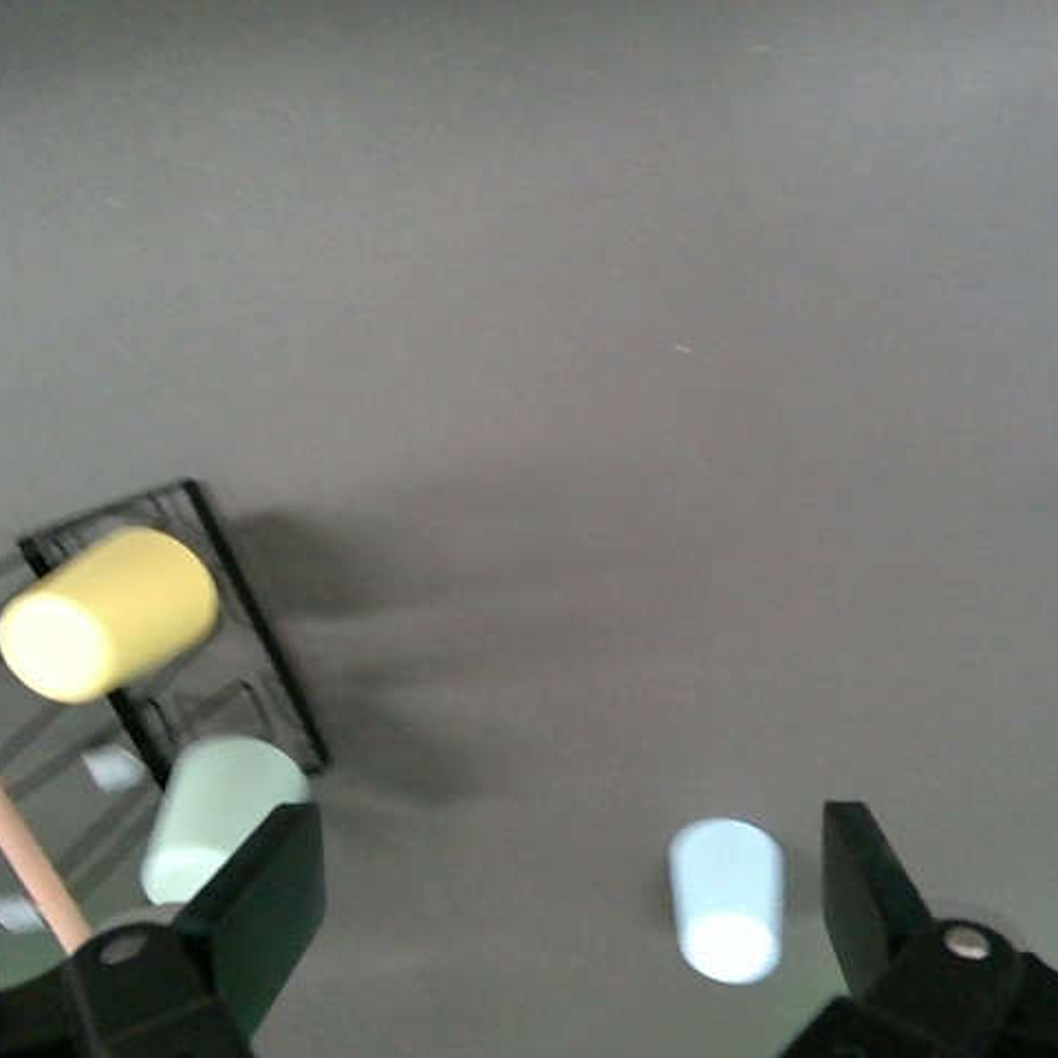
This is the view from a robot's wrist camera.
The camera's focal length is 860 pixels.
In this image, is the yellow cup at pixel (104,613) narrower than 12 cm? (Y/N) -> Y
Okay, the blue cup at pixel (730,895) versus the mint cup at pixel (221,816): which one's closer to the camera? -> the mint cup
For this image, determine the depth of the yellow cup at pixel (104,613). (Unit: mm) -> 438 mm
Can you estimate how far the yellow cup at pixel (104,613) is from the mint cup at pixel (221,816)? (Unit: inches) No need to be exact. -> 5 in
